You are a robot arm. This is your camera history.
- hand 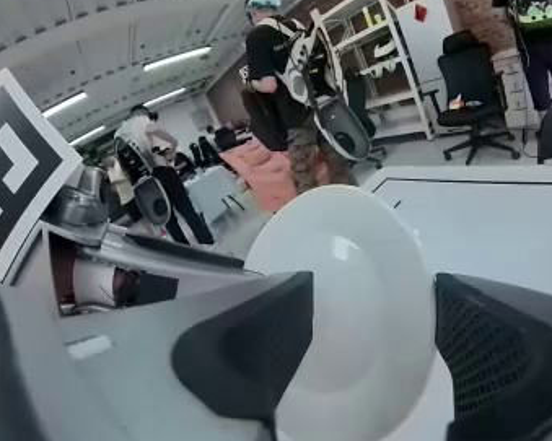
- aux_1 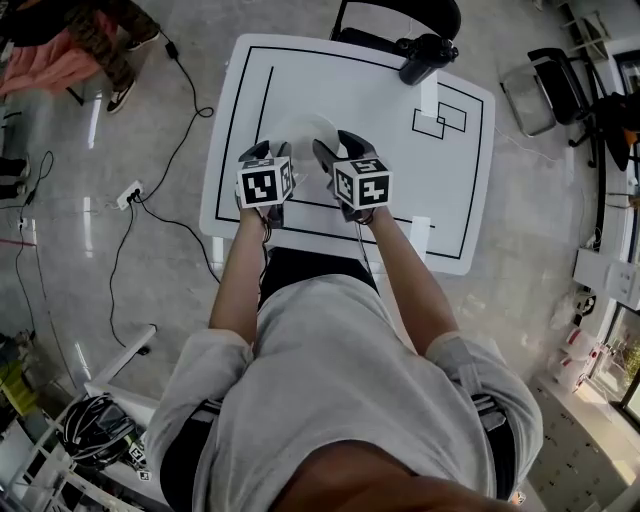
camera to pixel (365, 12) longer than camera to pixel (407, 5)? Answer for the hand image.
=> yep
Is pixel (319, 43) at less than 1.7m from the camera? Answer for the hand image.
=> yep
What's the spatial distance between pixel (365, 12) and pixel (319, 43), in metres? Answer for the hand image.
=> 1.53m
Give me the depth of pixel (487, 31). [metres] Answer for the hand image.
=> 1.38m
